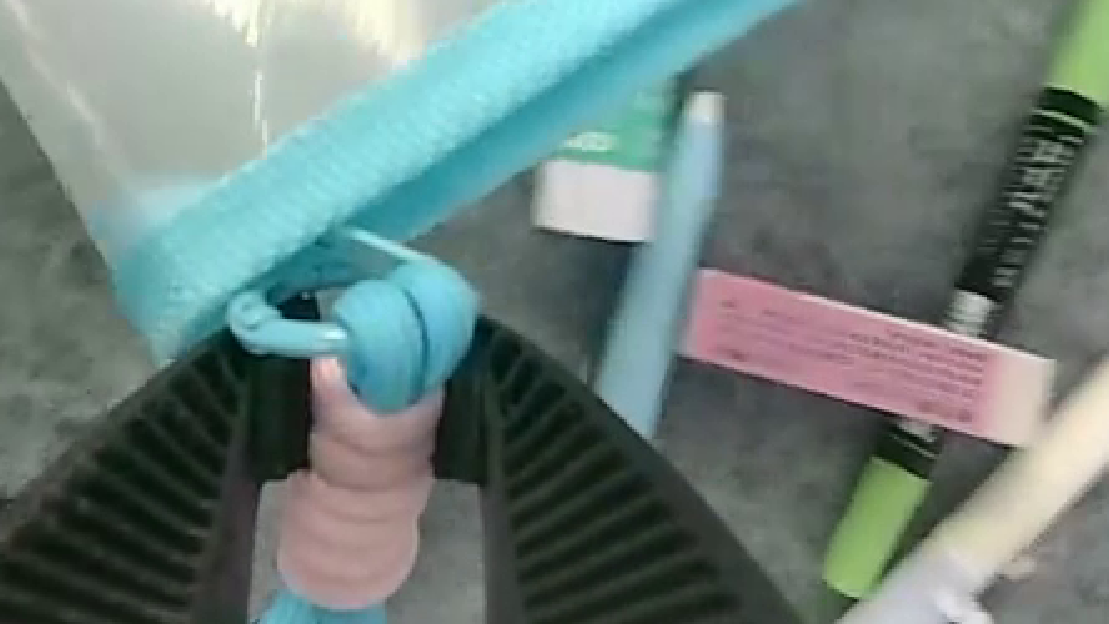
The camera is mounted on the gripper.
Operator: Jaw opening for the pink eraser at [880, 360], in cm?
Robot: I'd say 1.5 cm.
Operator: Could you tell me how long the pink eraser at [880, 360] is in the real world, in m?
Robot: Best guess, 0.059 m.
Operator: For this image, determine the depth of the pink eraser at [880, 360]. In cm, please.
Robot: Close to 19.1 cm.
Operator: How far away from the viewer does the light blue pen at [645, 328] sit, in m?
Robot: Roughly 0.195 m from the viewpoint.
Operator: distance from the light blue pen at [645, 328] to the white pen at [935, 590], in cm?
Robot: Roughly 7.0 cm in a straight line.
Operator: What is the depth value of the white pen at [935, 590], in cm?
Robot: It's roughly 20.0 cm from the lens.
